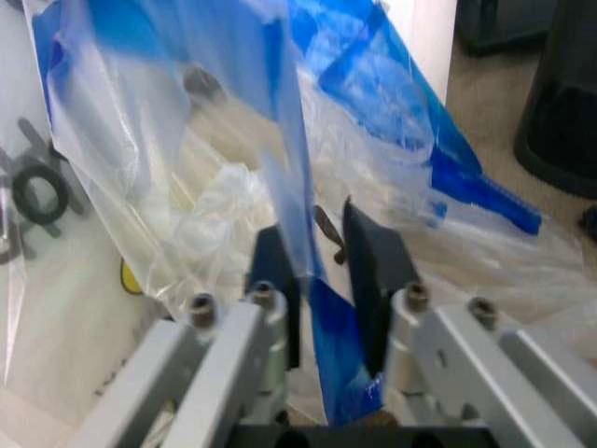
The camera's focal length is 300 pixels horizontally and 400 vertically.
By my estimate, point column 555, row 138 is 605 mm from the camera.
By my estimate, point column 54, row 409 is 231 mm from the camera.
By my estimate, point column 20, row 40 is 167 mm from the camera.
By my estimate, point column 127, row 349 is 263 mm from the camera.
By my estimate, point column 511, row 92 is 817 mm from the camera.
